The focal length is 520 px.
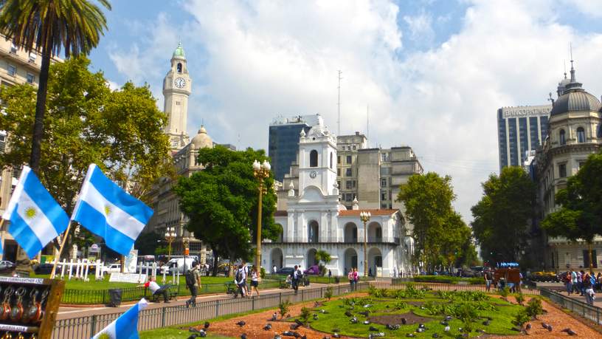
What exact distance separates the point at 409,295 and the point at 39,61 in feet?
160

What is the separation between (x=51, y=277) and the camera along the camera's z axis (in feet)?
21.2

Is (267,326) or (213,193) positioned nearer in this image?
(267,326)

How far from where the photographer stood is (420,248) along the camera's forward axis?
67000 mm

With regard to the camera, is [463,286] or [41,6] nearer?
[41,6]

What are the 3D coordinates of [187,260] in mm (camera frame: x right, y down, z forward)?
(-10152, 8135, 46250)

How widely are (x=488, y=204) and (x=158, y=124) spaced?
4723 centimetres

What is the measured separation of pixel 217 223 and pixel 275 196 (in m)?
9.39

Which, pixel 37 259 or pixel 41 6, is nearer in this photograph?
pixel 41 6

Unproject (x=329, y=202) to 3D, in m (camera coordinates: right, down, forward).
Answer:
(3.58, 4.18, 65.00)

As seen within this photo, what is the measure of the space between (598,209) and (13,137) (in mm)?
38237

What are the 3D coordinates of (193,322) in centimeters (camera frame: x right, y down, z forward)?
(-323, 460, 1553)

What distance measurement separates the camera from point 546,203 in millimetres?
63719

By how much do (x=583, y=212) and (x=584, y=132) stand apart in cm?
2264

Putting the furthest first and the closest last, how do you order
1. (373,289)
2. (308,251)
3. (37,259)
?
(308,251) → (37,259) → (373,289)

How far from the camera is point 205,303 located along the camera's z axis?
58.1 ft

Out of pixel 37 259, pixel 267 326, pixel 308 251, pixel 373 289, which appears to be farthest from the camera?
pixel 308 251

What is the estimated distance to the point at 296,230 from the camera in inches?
2586

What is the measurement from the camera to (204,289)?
85.3 feet

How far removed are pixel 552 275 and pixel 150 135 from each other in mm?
39412

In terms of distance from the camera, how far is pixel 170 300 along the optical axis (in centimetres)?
2227

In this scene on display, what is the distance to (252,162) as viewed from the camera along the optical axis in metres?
51.2

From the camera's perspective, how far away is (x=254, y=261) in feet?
210
